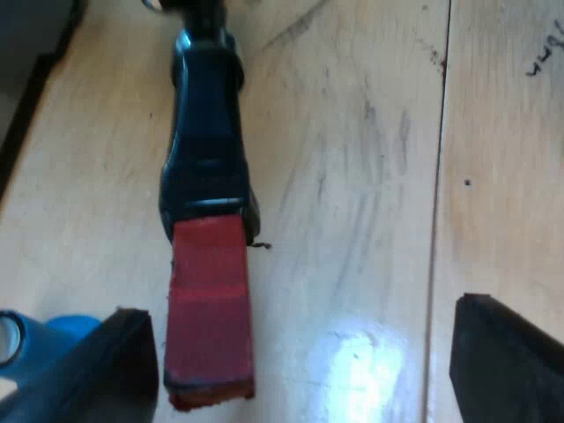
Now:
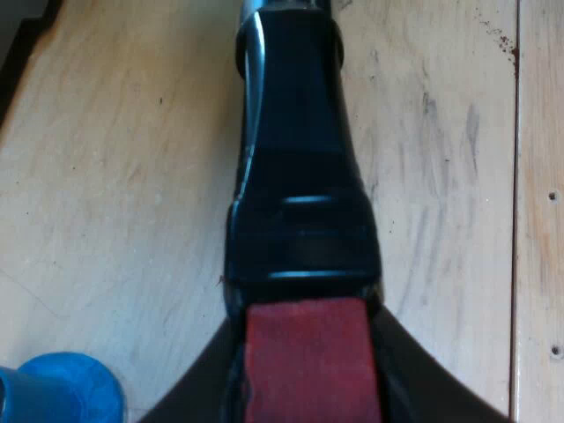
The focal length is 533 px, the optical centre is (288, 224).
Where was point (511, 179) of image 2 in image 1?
[434, 170]
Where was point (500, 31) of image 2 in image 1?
[431, 46]
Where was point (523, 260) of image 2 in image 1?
[441, 235]
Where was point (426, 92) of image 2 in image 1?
[367, 101]
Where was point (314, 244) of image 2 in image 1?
moved
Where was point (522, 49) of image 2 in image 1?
[449, 61]
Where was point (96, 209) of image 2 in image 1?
[99, 204]
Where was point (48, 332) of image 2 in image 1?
[61, 301]
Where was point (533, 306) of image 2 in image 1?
[447, 271]
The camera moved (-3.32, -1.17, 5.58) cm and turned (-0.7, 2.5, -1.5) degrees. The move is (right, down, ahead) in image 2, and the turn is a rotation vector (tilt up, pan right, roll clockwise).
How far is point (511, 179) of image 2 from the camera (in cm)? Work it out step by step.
In image 1: (434, 170)
Lens distortion: small
With the camera's turn undone = (434, 170) rotated by (0.7, -2.5, 1.5) degrees = (411, 168)
Disparity in x = 411 − 511 = -100 px
Pixels from centre = 411 − 288 = 123 px
Depth = (focal length × move right − pixels from centre × move ahead) / disparity = (533 × (-3.32) − 123 × 5.58) / (-100) = (-1769.56 − 686.34) / (-100) = -2455.9 / (-100) = 24.6 cm
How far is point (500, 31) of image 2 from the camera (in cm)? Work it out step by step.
In image 1: (431, 46)
Lens distortion: small
With the camera's turn undone = (431, 46) rotated by (0.7, -2.5, 1.5) degrees = (412, 44)
Disparity in x = 412 − 500 = -88 px
Pixels from centre = 412 − 288 = 124 px
Depth = (focal length × move right − pixels from centre × move ahead) / disparity = (533 × (-3.32) − 124 × 5.58) / (-88) = (-1769.56 − 691.92) / (-88) = -2461.48 / (-88) = 28.0 cm
